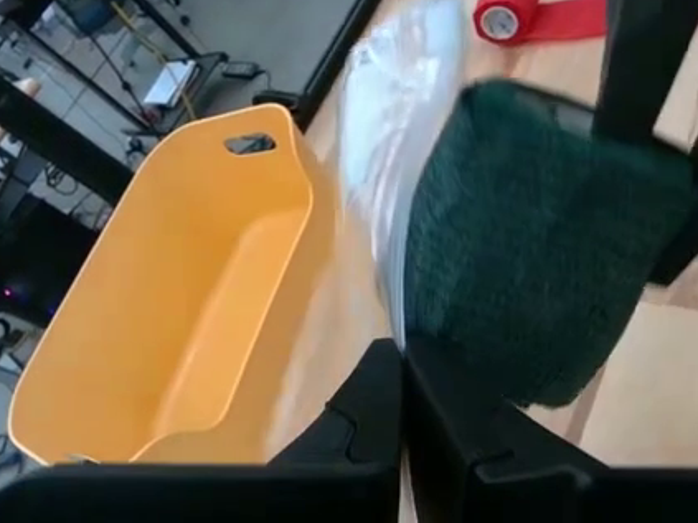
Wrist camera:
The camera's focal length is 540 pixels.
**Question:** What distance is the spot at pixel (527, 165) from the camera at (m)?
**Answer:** 0.084m

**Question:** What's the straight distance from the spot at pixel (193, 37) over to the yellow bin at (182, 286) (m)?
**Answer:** 3.525m

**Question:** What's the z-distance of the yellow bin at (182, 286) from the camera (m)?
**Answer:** 0.481m

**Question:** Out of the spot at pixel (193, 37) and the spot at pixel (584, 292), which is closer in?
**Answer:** the spot at pixel (584, 292)

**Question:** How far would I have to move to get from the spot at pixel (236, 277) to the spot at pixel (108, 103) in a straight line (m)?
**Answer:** 2.847m

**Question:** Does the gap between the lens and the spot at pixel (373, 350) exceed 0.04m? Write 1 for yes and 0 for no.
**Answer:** 1

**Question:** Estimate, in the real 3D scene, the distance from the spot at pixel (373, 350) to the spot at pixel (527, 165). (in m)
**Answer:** 0.041m

